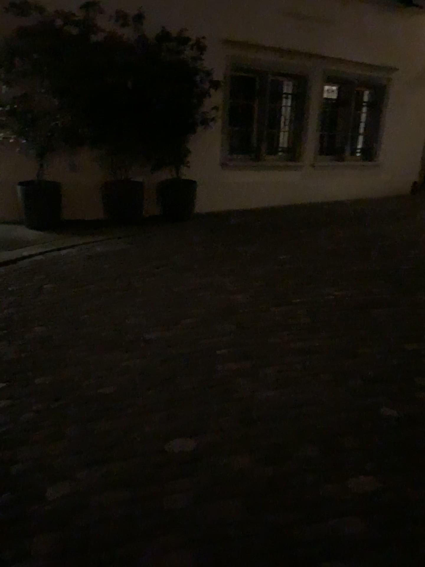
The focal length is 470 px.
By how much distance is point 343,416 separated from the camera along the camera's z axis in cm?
225

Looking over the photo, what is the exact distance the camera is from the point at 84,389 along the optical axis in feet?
8.13

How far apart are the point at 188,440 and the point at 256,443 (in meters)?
0.30

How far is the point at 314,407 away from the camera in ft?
7.63

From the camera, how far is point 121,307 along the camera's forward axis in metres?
3.55

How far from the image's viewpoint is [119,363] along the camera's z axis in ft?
9.03

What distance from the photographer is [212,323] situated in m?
3.30

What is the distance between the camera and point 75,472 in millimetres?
1903

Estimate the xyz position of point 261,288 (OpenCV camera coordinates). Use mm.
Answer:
(421, 91, 3996)

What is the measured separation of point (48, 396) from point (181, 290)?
171cm

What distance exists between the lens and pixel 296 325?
3262 millimetres

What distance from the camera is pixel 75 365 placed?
8.93 ft

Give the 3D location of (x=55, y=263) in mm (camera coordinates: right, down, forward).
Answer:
(-1559, -137, 4691)

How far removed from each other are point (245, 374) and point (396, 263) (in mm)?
2717

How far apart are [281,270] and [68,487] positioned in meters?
3.05

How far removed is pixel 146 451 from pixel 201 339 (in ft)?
3.71

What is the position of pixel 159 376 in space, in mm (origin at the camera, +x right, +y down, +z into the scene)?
(-291, 552, 2619)
